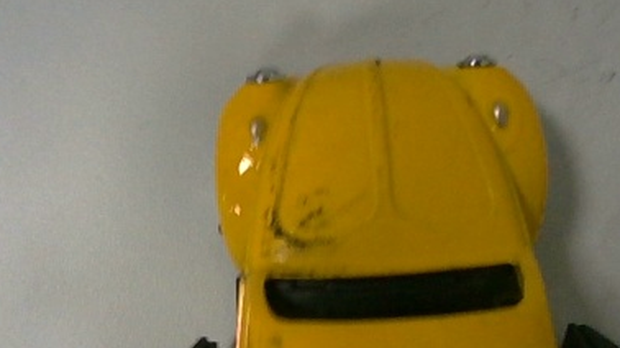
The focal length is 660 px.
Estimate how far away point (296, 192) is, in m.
0.088
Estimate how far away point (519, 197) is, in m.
0.094
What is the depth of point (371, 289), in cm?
8.3
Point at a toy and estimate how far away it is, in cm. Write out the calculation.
Location: (392, 343)
Opposite edges: (236, 335), (551, 320)
Size in pixels = sqrt((551 - 236)**2 + (335 - 320)**2) = 315 px
True size ~ 4.1 cm
Distance from the camera = focal length * true size / size in pixels = 660 * 4.1 / 315 = 8.6 cm
